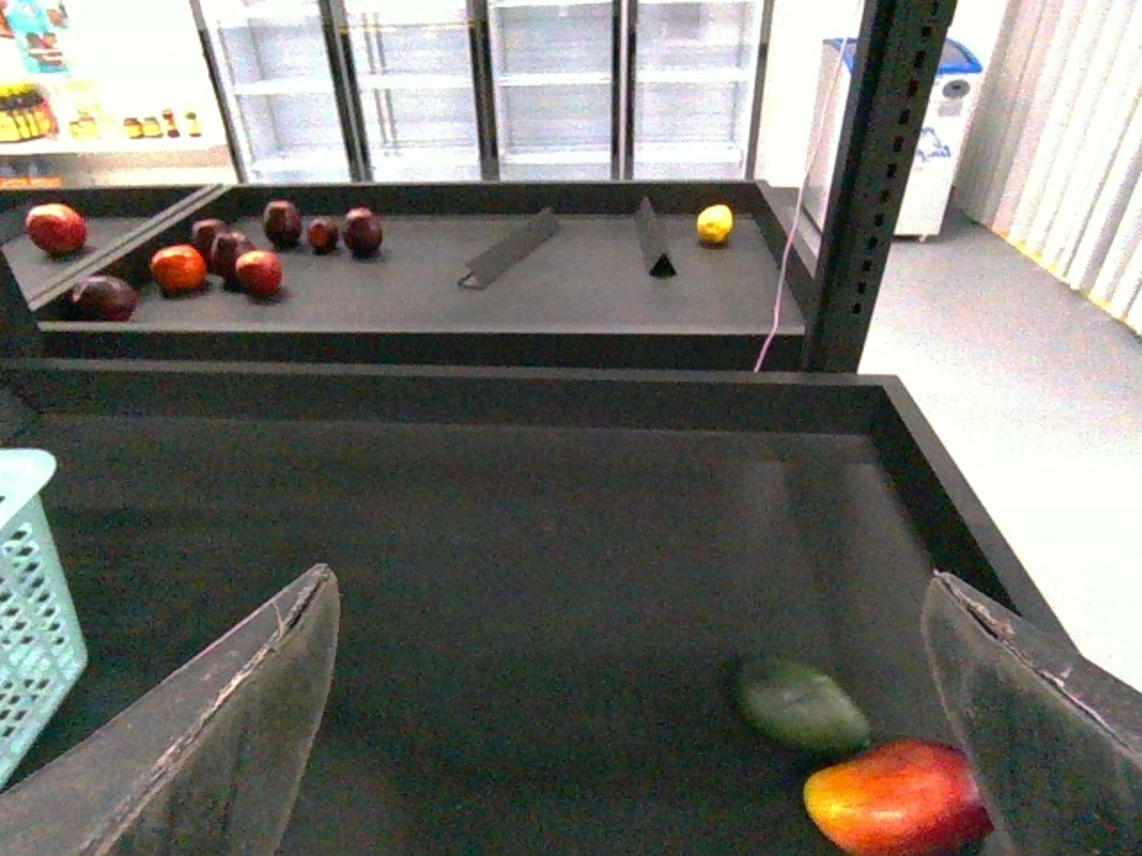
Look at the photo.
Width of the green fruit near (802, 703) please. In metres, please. 0.056 m
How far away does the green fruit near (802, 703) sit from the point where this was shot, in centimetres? 48.8 cm
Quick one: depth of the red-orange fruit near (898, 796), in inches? 16.9 in
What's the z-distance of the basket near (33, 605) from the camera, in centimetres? 50.2 cm
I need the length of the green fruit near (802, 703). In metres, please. 0.094 m
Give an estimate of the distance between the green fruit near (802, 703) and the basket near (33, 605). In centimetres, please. 54.7 cm
